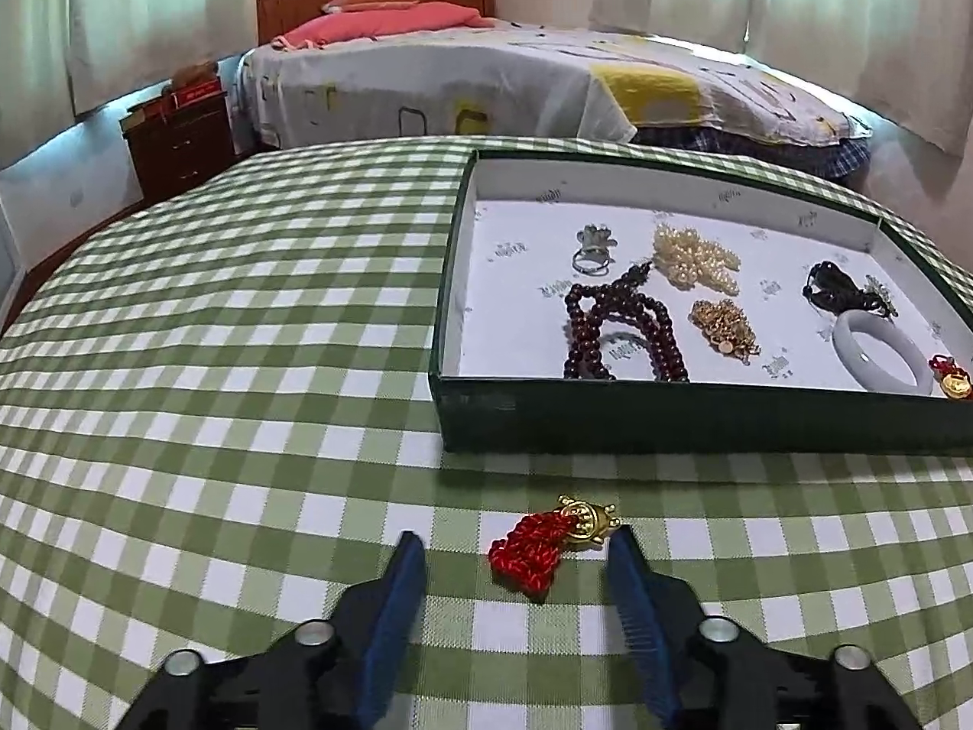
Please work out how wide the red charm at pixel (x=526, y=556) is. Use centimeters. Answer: 1.6 cm
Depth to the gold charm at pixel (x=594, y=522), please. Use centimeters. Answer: 13.4 cm
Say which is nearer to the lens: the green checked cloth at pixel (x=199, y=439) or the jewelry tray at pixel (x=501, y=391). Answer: the jewelry tray
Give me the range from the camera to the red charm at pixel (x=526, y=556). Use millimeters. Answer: 123 mm
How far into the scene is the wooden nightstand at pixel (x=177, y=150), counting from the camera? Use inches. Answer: 49.6 in
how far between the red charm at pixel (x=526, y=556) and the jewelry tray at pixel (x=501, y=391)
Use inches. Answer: 1.8 in
